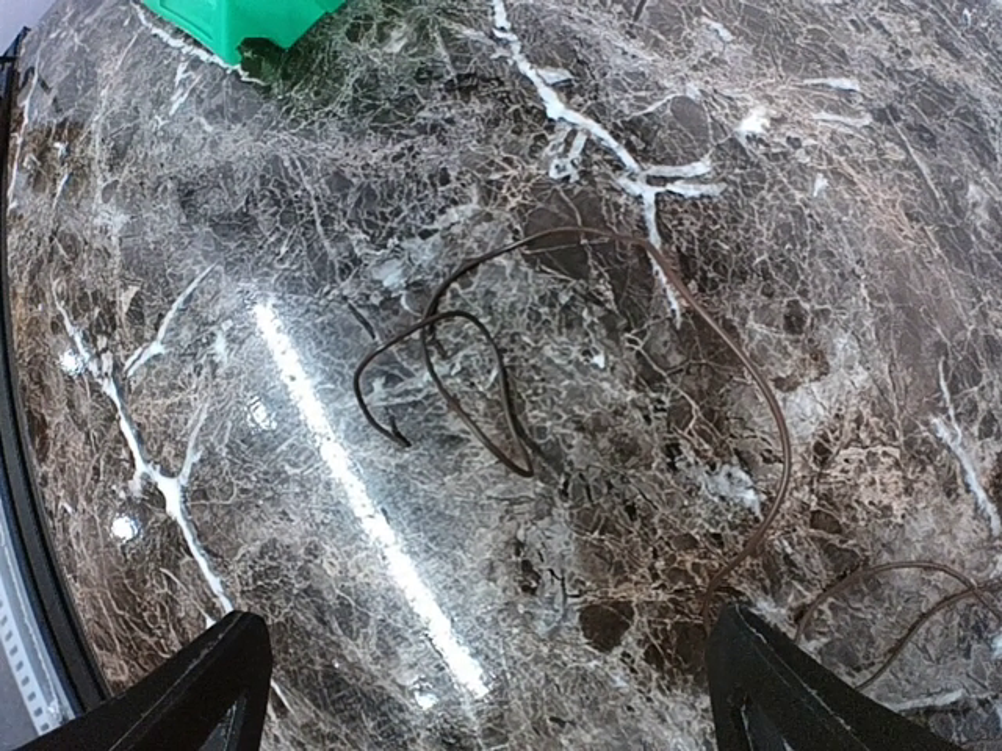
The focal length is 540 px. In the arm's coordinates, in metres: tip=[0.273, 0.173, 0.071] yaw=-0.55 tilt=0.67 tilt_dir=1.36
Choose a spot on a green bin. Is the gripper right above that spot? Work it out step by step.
Green bin: at (221, 24)
Going straight down, the gripper lands at: (541, 585)
Gap right in the image ≈ -0.121 m
Gap up in the image ≈ 0.214 m
Image right, in the arm's axes = (cos(yaw), sin(yaw)) = (cos(-0.55), sin(-0.55)) = (0.853, -0.523)
Image up, in the arm's axes = (-sin(yaw), cos(yaw)) = (0.523, 0.853)
Move = gap right * image right + gap up * image up = -0.121 * (0.853, -0.523) + 0.214 * (0.523, 0.853) = (0.009, 0.246) m
Target = tip + move = (0.273, 0.173) + (0.009, 0.246) = (0.282, 0.419) m
Length of the move = sqrt(0.009^2 + 0.246^2) = 0.246 m
Lined up (within 0.02 m)? 0.246 >= 0.02, so no
